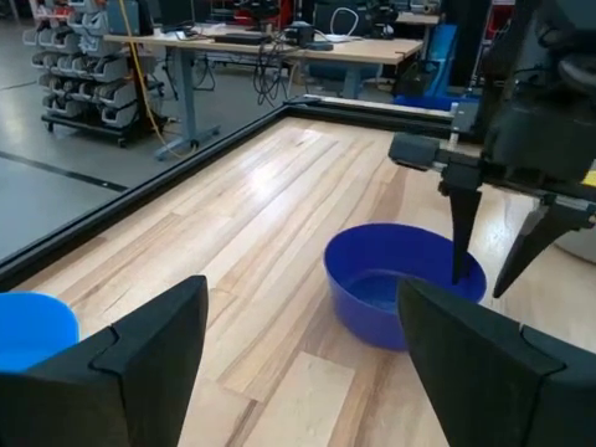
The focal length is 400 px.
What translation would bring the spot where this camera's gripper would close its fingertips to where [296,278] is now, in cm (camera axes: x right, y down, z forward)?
(-0.5, 3.0, 25.4)

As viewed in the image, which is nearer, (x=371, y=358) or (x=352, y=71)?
(x=371, y=358)

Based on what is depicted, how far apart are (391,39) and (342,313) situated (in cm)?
273.8

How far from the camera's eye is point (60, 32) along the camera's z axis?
8.684 feet

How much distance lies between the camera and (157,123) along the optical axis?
3.106m

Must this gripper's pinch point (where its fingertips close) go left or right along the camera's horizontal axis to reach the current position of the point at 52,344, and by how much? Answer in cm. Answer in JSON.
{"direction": "left", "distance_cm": 17.4}

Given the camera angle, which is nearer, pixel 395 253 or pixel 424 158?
pixel 424 158

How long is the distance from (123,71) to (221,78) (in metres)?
1.894

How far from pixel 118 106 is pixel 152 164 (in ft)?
1.957

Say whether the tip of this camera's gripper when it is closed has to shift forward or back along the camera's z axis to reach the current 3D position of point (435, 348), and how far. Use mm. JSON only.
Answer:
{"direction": "back", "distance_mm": 20}

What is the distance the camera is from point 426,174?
0.579m

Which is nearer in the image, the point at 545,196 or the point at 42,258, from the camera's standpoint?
the point at 545,196

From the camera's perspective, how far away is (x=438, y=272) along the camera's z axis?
35.6 centimetres

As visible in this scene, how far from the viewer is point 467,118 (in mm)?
729

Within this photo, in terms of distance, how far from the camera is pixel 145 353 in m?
0.066

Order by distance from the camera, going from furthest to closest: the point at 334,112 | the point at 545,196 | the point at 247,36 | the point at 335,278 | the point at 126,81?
the point at 126,81 → the point at 247,36 → the point at 334,112 → the point at 335,278 → the point at 545,196

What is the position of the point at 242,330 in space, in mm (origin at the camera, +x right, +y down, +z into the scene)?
(-43, 82, 305)

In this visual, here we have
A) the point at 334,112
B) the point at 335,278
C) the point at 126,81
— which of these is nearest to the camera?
the point at 335,278

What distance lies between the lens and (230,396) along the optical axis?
25.5 cm

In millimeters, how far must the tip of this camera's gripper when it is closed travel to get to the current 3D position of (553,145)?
199

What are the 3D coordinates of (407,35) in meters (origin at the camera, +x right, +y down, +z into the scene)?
(0.803, -1.387, 3.025)

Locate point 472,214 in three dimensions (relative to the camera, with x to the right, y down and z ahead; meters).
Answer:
(0.125, -0.007, 0.299)

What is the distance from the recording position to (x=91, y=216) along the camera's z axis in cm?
40.7

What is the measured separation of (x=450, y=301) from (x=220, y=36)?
257.9 centimetres

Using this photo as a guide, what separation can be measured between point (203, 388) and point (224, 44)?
2373 millimetres

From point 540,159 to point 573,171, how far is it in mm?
17

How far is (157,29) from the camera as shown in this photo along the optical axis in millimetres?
2670
